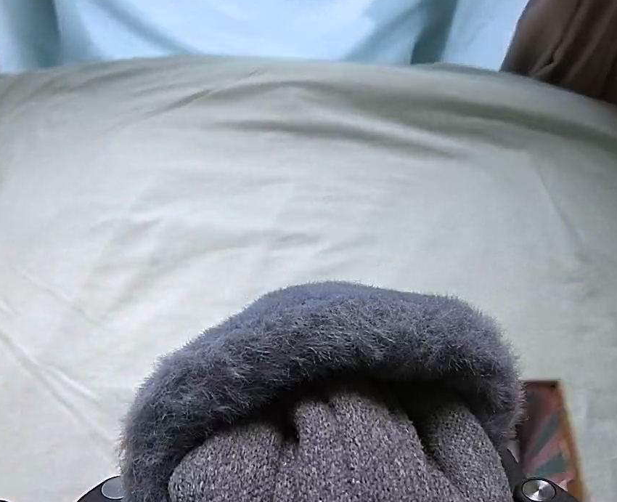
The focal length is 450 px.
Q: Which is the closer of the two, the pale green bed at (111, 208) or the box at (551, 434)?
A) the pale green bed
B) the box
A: B
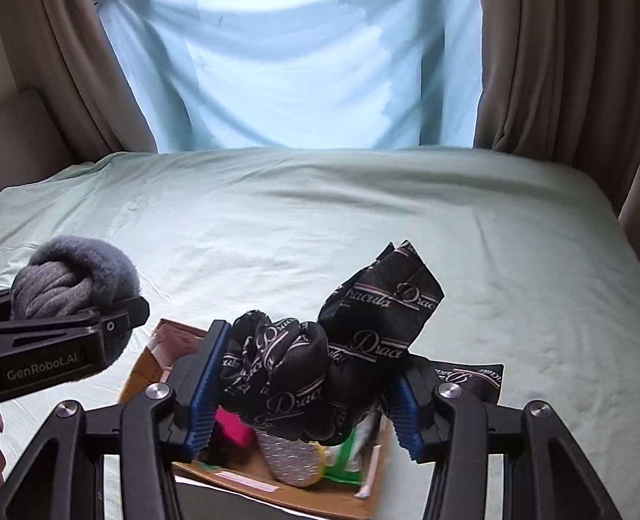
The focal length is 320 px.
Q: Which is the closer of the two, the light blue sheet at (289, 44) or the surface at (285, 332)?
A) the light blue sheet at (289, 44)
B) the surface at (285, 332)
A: B
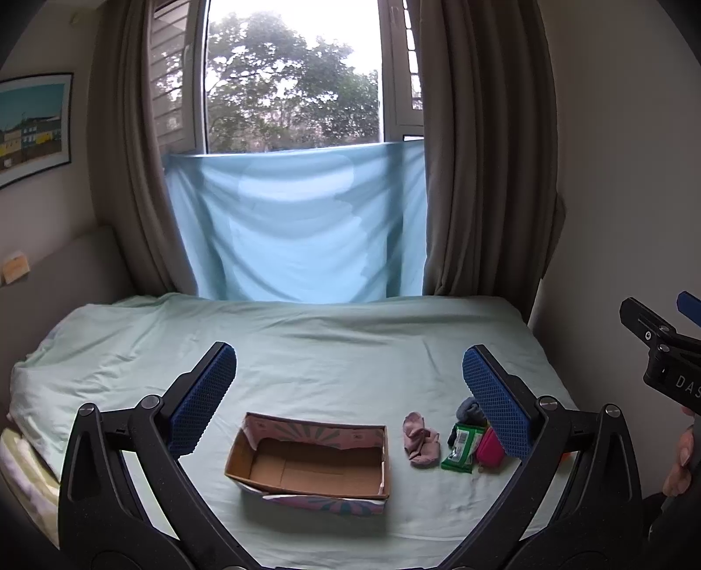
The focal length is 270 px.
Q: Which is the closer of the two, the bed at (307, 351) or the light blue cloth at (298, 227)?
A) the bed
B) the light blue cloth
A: A
